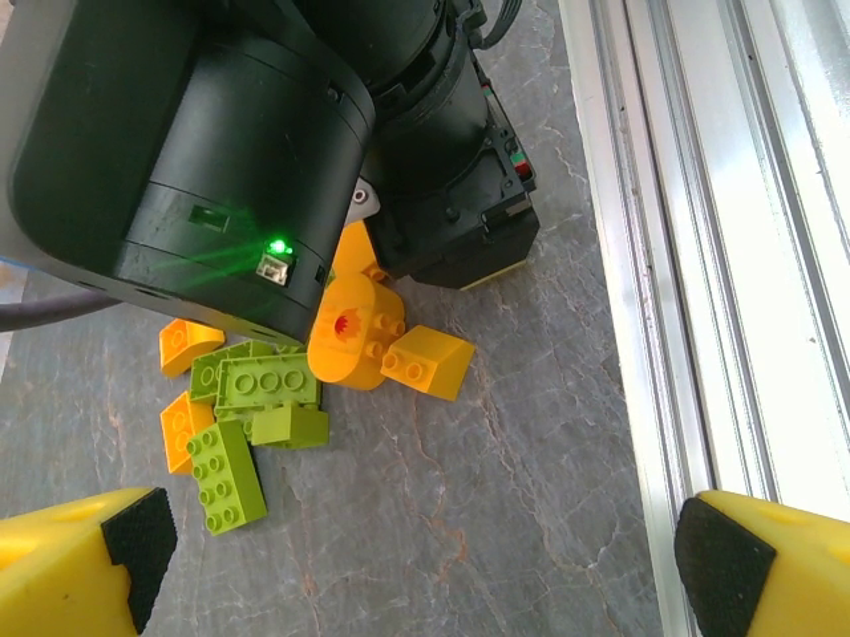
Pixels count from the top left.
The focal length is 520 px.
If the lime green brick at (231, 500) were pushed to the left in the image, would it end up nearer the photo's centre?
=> no
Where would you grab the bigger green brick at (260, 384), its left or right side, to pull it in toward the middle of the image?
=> right
